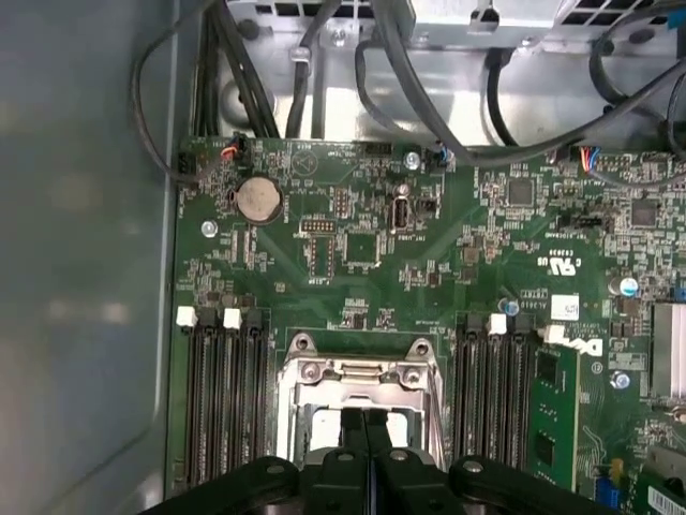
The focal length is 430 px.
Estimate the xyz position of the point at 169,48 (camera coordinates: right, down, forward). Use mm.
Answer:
(-77, -96, 189)

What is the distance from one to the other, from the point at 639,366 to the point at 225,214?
8.13 inches

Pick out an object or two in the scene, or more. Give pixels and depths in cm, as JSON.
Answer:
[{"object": "green motherboard", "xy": [355, 246], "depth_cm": 20.0}]

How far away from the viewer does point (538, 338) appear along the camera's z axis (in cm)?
18.7

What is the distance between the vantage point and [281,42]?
0.720 feet

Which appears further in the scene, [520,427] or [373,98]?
[373,98]

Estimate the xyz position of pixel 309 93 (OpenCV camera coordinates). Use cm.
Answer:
(-1.6, -8.6, 21.7)

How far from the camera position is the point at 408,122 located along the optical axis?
8.39 inches

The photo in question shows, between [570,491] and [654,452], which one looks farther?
[654,452]

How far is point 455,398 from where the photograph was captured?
0.195 meters

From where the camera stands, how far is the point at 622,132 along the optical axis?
0.210 metres

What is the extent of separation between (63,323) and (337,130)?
0.482ft

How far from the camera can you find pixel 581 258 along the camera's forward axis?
0.198 metres

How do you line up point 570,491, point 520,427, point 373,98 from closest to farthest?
1. point 570,491
2. point 520,427
3. point 373,98

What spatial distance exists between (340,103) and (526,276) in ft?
0.408

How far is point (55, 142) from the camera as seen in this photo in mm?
121

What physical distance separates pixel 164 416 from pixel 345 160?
0.483 feet

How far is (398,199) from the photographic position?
189mm
